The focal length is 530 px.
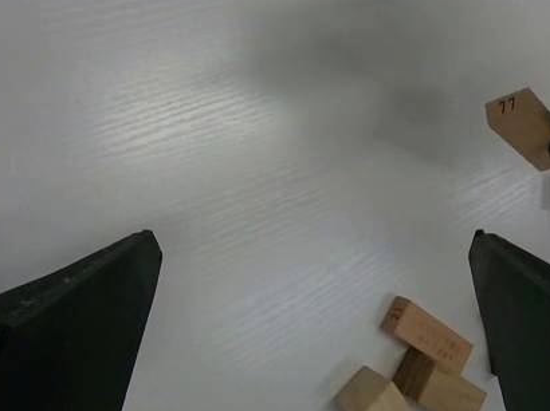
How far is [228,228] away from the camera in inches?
11.61

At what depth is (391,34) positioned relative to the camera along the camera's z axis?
32.9 centimetres

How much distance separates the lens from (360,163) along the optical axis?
0.328 meters

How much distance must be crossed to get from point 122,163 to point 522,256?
0.667 ft

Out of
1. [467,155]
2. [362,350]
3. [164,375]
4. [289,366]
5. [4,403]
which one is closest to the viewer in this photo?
[4,403]

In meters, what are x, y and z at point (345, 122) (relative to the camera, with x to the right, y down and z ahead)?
(0.044, -0.052, 0.321)

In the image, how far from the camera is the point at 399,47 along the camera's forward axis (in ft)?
1.092

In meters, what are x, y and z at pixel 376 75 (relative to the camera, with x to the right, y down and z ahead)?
(0.065, -0.083, 0.327)

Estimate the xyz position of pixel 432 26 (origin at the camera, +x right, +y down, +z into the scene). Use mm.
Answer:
(107, -123, 344)

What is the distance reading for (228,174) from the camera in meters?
0.292

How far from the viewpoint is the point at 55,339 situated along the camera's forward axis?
10.1 cm

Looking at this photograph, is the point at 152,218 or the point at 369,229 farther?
the point at 369,229

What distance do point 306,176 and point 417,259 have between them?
0.106 metres

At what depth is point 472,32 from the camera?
0.360m

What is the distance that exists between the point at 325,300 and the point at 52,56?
0.655ft

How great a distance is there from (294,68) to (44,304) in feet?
0.760

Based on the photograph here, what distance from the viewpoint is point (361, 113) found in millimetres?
325

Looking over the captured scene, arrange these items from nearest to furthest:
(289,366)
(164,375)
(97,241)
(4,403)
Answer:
(4,403)
(97,241)
(164,375)
(289,366)

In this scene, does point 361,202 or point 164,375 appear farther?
point 361,202

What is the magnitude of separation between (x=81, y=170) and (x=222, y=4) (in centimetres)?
11.2

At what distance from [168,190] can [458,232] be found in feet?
0.693

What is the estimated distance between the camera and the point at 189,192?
0.283 m

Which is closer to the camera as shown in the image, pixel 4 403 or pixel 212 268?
pixel 4 403
